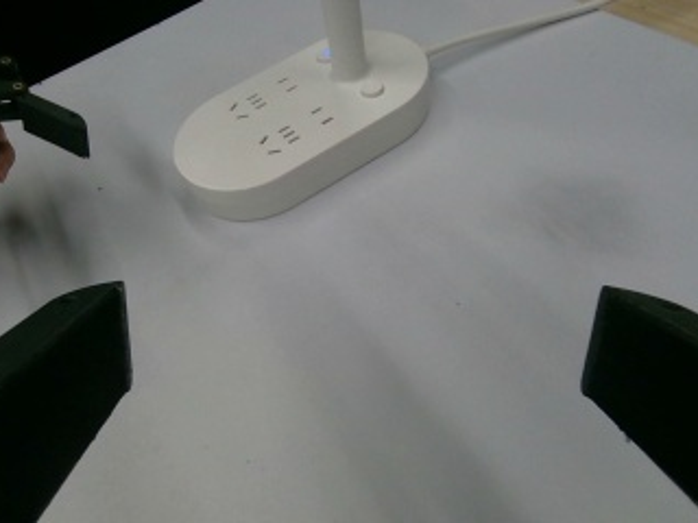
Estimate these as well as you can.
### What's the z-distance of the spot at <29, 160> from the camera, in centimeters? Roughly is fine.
36 cm

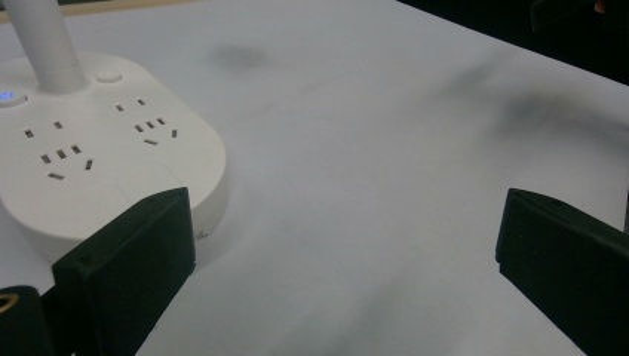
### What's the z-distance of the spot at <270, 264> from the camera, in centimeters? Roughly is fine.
17 cm

